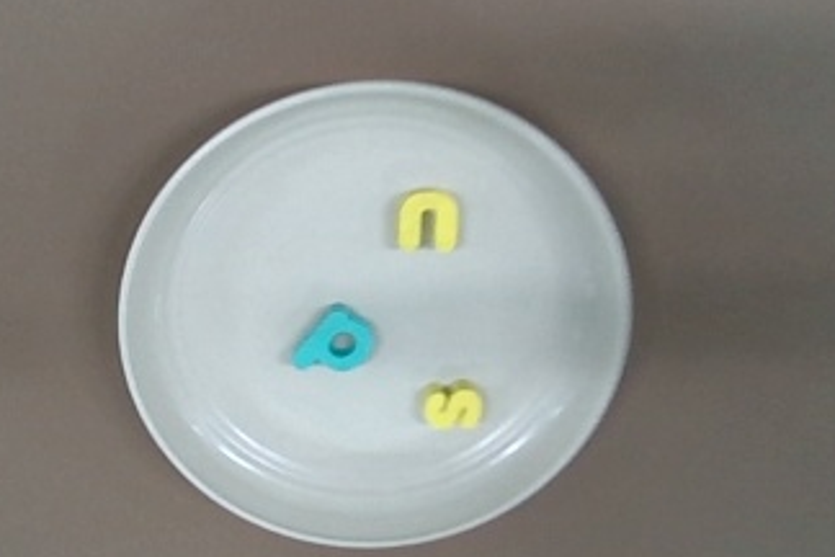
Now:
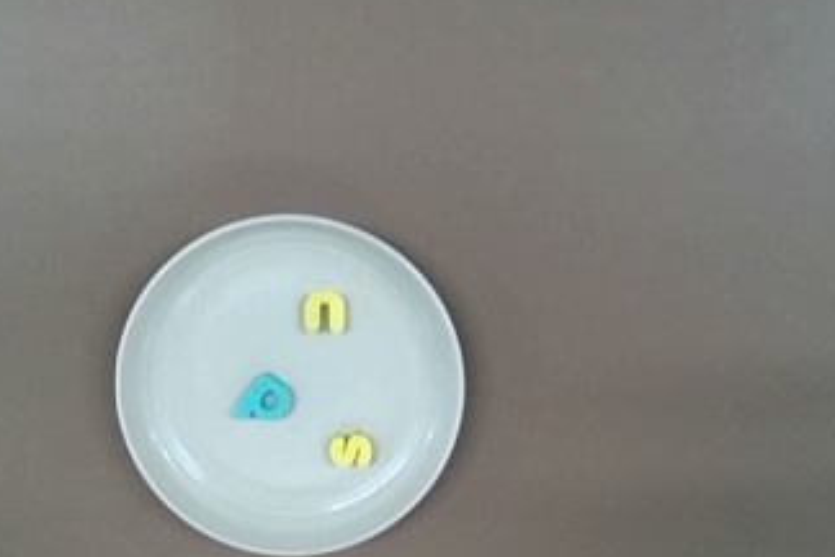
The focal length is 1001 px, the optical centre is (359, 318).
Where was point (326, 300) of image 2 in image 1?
[430, 205]
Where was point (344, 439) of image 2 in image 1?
[444, 394]
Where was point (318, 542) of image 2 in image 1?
[404, 528]
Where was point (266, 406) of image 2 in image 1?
[337, 351]
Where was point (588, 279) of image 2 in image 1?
[812, 176]
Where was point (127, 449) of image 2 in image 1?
[135, 408]
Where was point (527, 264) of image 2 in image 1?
[727, 152]
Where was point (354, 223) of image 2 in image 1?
[476, 85]
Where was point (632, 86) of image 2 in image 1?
out of view
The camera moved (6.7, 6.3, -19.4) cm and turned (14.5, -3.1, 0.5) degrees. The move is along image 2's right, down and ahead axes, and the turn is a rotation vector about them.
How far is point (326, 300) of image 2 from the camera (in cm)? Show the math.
Match in image 1: (430, 205)
Lens distortion: small
Without the rotation = (430, 205) rotated by (-14.5, 3.1, -0.5) degrees = (485, 459)
Shift in x = 485 - 326 = 159 px
Pixels from centre = 485 - 359 = 126 px
Depth = (focal length * move right - pixels from centre * move ahead) / shift = (1001 * 6.7 - 126 * (-19.4)) / 159 = (6706.7 - (-2444.4)) / 159 = 9151.1 / 159 = 57.6 cm
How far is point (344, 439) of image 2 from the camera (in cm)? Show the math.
Match in image 1: (444, 394)
Lens distortion: small
Without the rotation = (444, 394) rotated by (-14.5, 3.1, -0.5) degrees = (507, 660)
Shift in y = 660 - 439 = 221 px
Pixels from centre = 660 - 318 = 342 px
Depth = (focal length * move down - pixels from centre * move ahead) / shift = (1001 * 6.3 - 342 * (-19.4)) / 221 = (6306.3 - (-6634.8)) / 221 = 12941.1 / 221 = 58.6 cm
